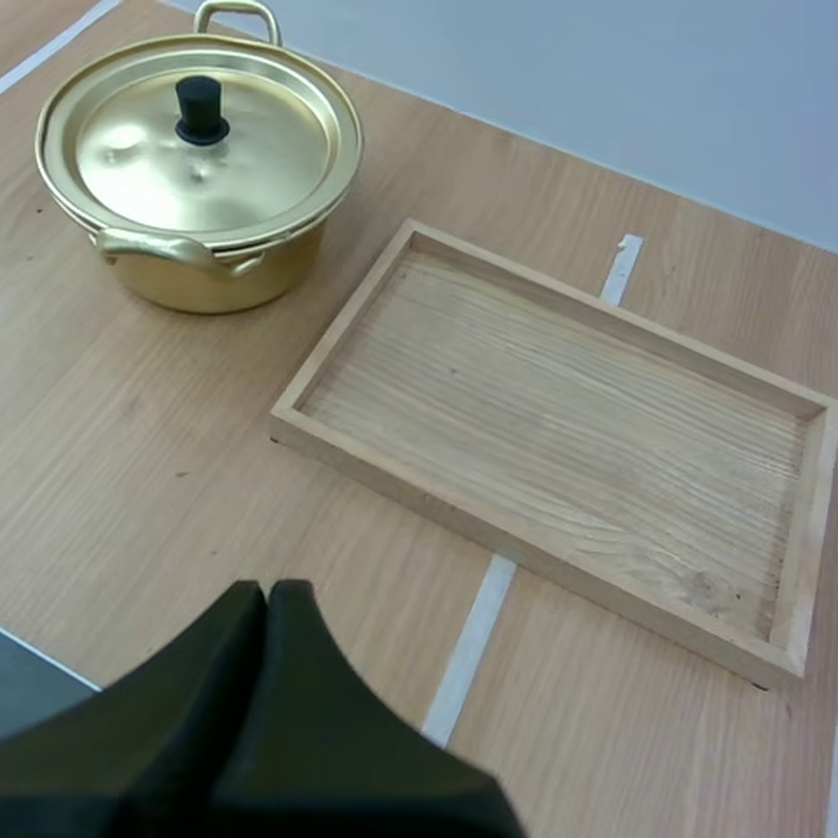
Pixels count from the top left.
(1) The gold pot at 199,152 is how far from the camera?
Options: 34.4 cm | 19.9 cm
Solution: 34.4 cm
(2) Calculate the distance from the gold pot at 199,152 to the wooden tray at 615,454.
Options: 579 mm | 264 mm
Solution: 264 mm
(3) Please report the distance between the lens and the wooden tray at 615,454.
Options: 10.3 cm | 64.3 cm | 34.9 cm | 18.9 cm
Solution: 34.9 cm
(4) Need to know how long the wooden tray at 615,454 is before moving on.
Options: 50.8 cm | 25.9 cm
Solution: 25.9 cm
